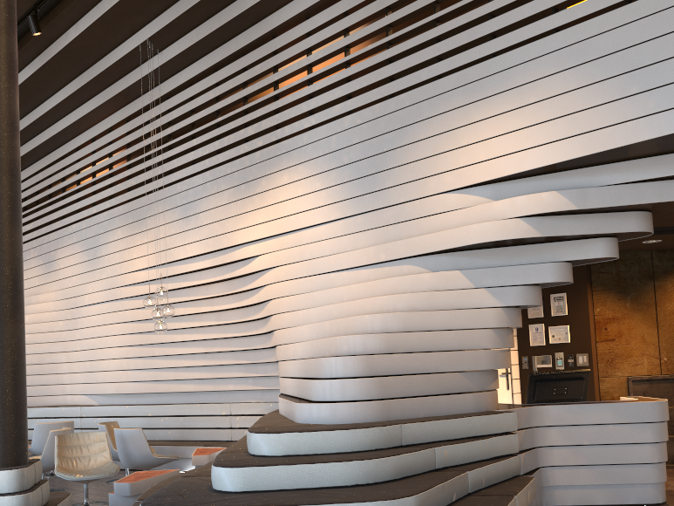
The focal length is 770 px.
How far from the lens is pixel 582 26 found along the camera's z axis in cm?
626

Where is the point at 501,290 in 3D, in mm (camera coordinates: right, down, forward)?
(1431, 336, 6792)

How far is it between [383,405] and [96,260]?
293 inches

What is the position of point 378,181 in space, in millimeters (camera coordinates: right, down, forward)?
(407, -702, 7703)

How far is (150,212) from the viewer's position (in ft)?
35.7

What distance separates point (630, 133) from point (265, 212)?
4.31 metres

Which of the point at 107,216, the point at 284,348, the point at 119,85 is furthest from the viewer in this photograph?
the point at 107,216

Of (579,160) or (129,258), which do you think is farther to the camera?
(129,258)

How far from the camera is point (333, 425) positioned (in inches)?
228

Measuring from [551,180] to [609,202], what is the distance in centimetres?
51

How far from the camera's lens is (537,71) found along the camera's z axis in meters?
6.51

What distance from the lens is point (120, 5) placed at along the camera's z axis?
9326 mm

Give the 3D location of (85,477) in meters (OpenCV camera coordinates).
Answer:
(-2.55, 2.28, 7.53)

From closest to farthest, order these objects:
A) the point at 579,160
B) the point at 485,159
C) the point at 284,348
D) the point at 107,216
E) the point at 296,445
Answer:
the point at 296,445
the point at 579,160
the point at 485,159
the point at 284,348
the point at 107,216

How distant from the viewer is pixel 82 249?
12420 millimetres

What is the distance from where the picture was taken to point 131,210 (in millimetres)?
11299

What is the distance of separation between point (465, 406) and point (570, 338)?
3344 millimetres

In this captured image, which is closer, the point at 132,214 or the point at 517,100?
the point at 517,100

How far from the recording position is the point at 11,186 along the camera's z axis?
599cm

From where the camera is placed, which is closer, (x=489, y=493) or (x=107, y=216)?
(x=489, y=493)

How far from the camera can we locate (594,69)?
20.2ft

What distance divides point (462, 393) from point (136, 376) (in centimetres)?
613

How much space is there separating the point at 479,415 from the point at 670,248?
169 inches
